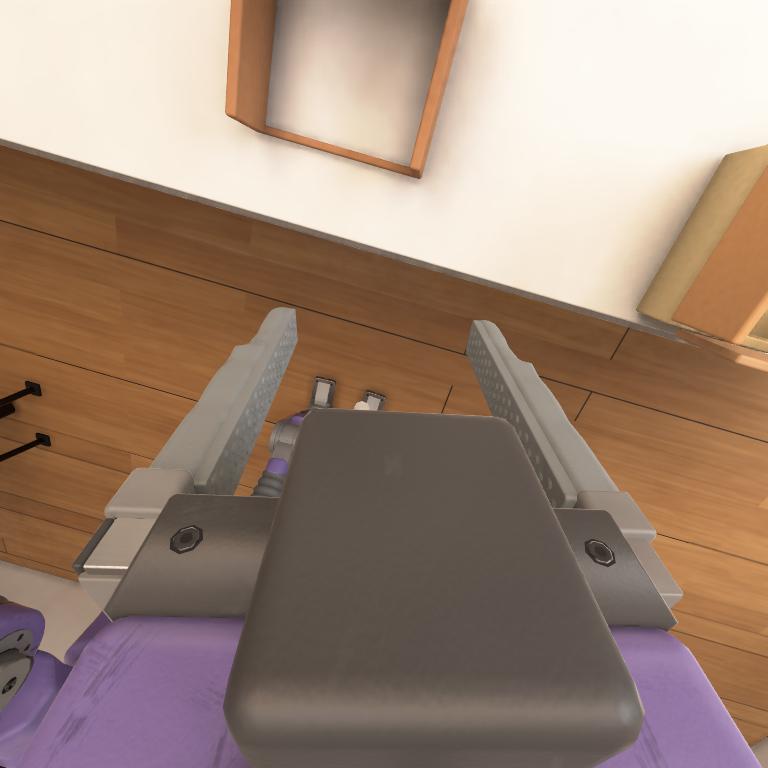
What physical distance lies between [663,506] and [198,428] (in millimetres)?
1864

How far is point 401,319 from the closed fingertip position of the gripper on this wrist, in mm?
1103

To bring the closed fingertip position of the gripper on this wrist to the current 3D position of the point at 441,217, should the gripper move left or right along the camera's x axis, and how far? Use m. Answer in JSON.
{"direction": "right", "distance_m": 0.049}

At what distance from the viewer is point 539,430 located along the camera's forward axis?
10.1 centimetres

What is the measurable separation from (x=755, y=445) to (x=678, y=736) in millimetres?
1829

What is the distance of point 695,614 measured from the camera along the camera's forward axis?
65.46 inches

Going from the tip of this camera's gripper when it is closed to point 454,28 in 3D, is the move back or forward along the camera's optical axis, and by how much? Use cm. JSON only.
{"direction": "forward", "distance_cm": 4.4}

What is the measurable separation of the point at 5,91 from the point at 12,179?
1393mm

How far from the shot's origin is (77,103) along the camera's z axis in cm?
29.4

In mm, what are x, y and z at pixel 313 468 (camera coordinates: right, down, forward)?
(-8, 10, 41)

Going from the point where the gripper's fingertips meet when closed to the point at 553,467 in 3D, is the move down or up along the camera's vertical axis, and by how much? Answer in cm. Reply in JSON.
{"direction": "down", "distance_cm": 4.6}

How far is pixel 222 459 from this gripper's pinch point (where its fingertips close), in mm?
100

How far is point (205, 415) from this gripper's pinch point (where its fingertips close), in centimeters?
9.3

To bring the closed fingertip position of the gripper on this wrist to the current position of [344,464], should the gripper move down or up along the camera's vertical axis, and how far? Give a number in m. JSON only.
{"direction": "down", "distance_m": 0.035}

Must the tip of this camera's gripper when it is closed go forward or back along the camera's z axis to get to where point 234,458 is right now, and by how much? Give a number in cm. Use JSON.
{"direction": "back", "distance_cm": 7.3}

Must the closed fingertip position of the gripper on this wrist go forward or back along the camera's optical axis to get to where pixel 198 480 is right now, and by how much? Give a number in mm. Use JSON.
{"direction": "back", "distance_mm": 89}

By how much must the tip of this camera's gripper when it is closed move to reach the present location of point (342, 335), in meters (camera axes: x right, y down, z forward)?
(-0.153, -0.153, 1.132)

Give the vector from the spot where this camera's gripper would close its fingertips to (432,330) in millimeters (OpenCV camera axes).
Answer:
(172, -165, 1086)

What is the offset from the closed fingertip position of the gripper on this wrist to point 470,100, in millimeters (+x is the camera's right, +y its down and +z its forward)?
(65, -186, 97)

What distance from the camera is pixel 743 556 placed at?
149.6 cm
